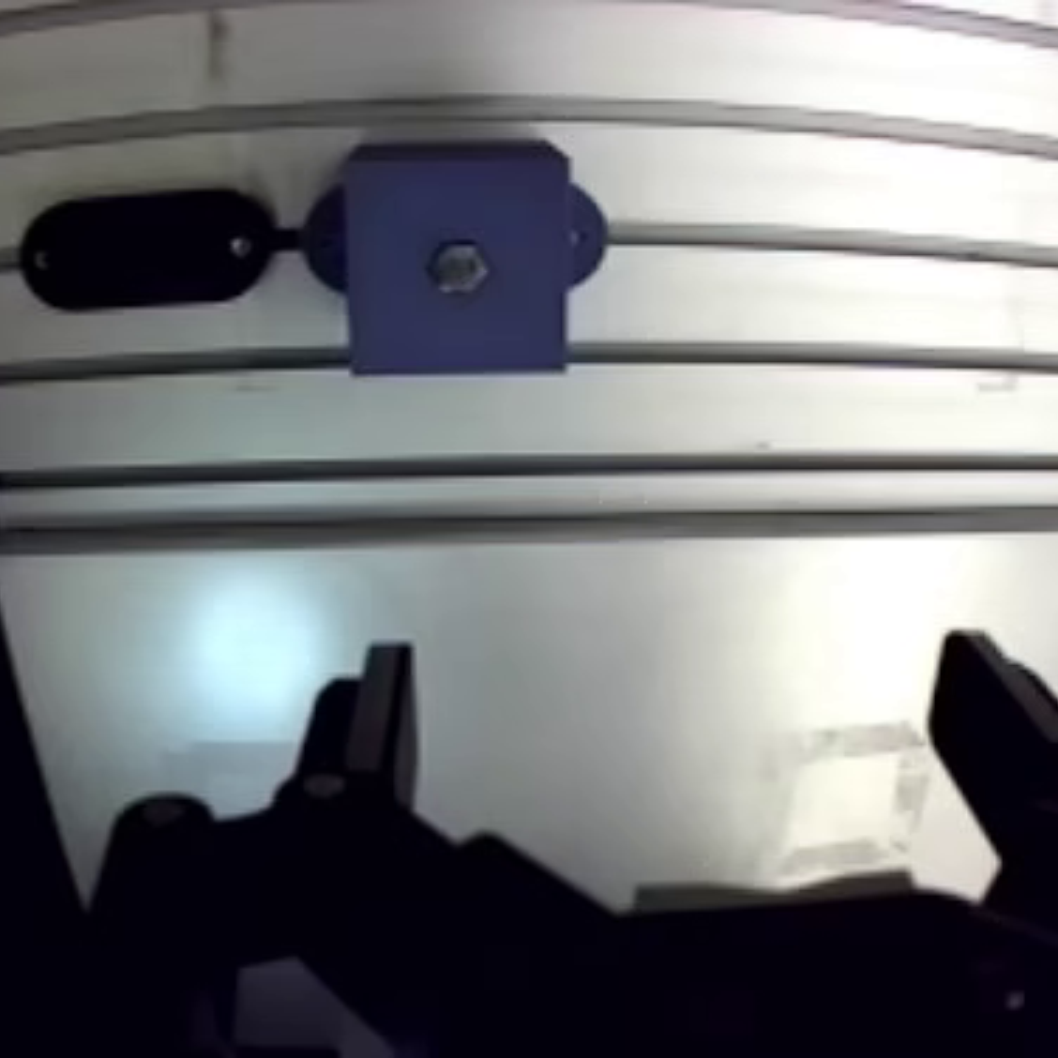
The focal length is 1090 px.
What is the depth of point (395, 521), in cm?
46.9
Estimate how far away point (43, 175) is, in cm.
39.5
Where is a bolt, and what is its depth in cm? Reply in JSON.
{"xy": [460, 268], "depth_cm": 35.2}
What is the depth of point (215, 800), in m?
0.519
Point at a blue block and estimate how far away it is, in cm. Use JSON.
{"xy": [440, 195], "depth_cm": 34.2}
